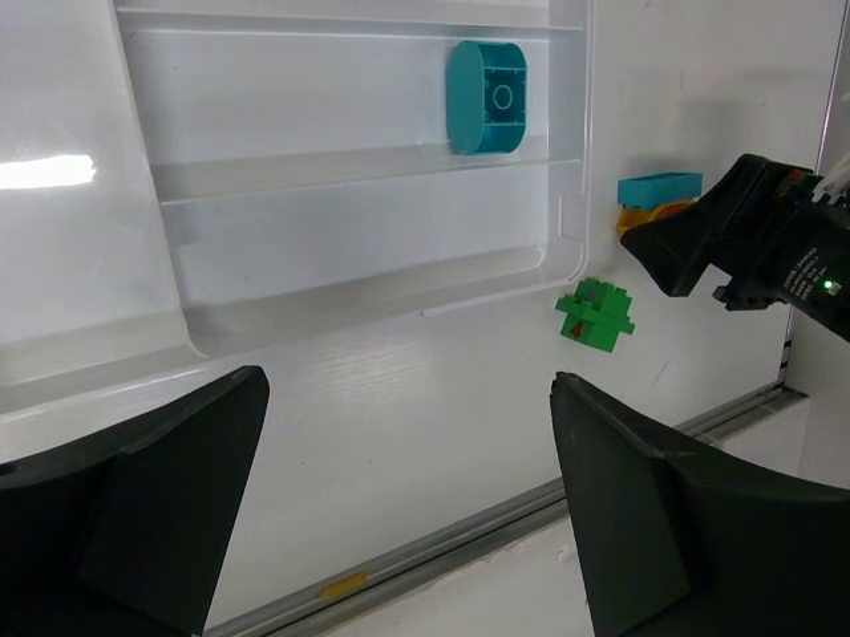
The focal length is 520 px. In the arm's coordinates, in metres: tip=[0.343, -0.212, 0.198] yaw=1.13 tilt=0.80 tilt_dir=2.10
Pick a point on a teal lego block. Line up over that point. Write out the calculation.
Teal lego block: at (644, 193)
Where the gripper would land: (258, 284)
Error right in the picture ≈ 0.292 m
Error up in the picture ≈ 0.052 m
Picture right, in the arm's axes = (cos(yaw), sin(yaw)) = (cos(1.13), sin(1.13)) = (0.427, 0.904)
Picture up, in the arm's axes = (-sin(yaw), cos(yaw)) = (-0.904, 0.427)
Move = error right × picture right + error up × picture up = 0.292 × (0.427, 0.904) + 0.052 × (-0.904, 0.427) = (0.078, 0.286) m
Goal = tip + move = (0.343, -0.212) + (0.078, 0.286) = (0.421, 0.074) m
Length of the move = √(0.078² + 0.286²) = 0.296 m
Already lined up (within 0.02 m)? 0.296 ≥ 0.02, so no
